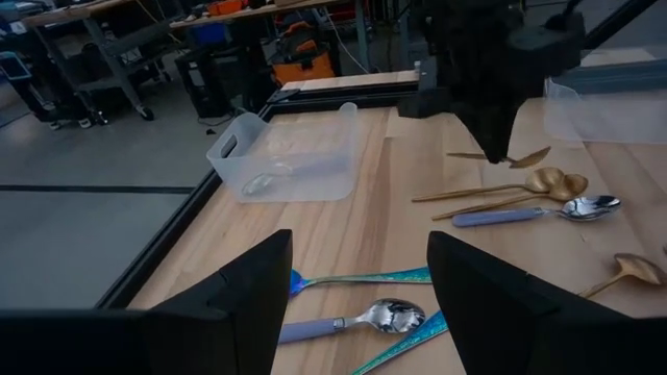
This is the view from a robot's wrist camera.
**Question:** Toward the silver-bowled spoon at (585,208), does the teal-handled spoon at (411,276) need to move up or down in the image?
**Answer:** up

**Question:** Do the jaws appear to the right of the teal-handled spoon at (411,276)?
**Answer:** no

**Question:** To reach the silver-bowled spoon at (585,208), does the teal-handled spoon at (411,276) need to go left or right, judging by the image?
**Answer:** right

